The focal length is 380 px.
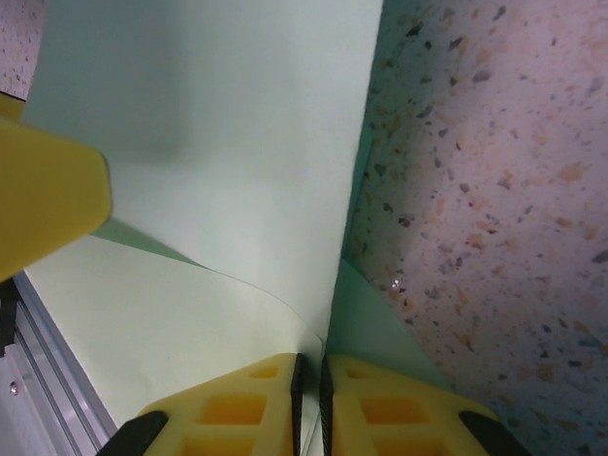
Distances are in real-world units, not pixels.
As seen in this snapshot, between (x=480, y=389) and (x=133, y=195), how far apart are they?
12.7 centimetres

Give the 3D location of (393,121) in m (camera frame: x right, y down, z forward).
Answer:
(0.019, -0.022, 0.080)

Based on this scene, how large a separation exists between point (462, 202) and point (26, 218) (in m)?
0.077

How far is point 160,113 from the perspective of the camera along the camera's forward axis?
5.23 inches

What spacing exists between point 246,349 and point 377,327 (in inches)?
1.83

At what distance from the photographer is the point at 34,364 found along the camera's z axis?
25.8 cm

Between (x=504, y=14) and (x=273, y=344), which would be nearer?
(x=504, y=14)

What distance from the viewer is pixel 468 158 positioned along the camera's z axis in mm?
71

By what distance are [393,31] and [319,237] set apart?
0.048 m

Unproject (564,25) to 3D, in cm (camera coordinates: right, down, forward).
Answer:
(4.2, -3.2, 6.0)

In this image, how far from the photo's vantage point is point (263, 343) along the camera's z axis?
4.33 inches

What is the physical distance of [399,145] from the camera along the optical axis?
0.262 feet

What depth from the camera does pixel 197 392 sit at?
69mm

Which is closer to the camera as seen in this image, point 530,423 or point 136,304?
point 530,423

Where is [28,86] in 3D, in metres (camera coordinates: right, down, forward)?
(-0.154, -0.079, 0.211)

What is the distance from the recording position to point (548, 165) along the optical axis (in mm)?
64

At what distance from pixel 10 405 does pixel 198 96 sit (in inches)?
12.59

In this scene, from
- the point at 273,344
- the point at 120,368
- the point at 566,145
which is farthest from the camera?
the point at 120,368

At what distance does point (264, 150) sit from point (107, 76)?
0.091 meters

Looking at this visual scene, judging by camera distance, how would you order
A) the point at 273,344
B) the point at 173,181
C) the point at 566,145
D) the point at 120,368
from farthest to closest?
1. the point at 120,368
2. the point at 173,181
3. the point at 273,344
4. the point at 566,145

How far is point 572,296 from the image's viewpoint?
0.063m

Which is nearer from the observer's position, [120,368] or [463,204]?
[463,204]

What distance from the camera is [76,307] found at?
7.06 inches
